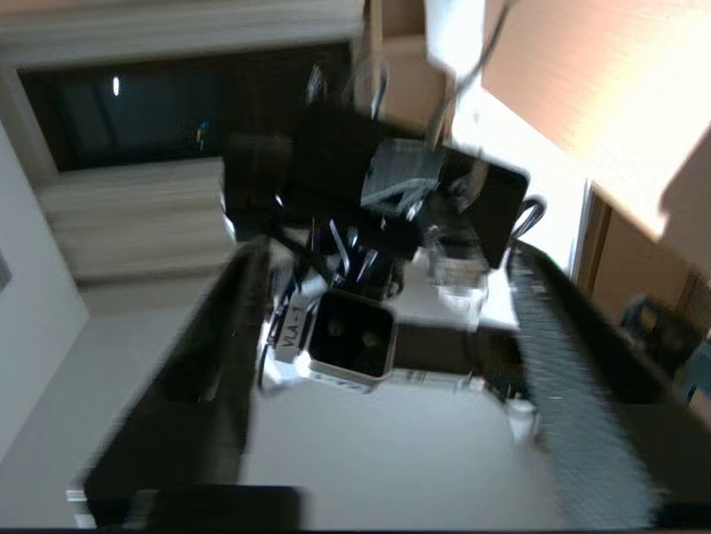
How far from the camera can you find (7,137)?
2.595 m

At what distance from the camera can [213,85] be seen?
2.651 meters

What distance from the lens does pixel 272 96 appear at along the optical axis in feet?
8.705

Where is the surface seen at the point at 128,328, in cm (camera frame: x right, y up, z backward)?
(-139.7, -37.9, -297.0)

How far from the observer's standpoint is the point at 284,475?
209.2 cm

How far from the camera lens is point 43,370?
8.528 ft

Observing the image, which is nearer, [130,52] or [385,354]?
[385,354]

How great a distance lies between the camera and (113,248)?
306.0cm

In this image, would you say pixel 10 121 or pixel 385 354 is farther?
pixel 10 121

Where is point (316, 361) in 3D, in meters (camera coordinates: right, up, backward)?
(-0.021, -0.050, -0.261)

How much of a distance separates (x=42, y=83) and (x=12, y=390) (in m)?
1.643

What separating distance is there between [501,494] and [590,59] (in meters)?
1.779

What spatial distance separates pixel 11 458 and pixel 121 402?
51.0 cm

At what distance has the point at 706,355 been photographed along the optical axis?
53.6cm

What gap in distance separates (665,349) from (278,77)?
8.012 feet

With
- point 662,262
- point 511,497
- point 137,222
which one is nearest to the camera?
point 662,262

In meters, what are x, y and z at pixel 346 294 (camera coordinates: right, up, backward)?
(-0.006, -0.016, -0.275)

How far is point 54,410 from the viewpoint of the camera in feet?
8.059

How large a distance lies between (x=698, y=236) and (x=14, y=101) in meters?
3.101

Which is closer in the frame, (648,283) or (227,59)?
(648,283)

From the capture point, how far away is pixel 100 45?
2.586m

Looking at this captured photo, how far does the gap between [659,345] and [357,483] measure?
5.558ft

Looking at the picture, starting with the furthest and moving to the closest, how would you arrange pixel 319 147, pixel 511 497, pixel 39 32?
pixel 39 32
pixel 511 497
pixel 319 147
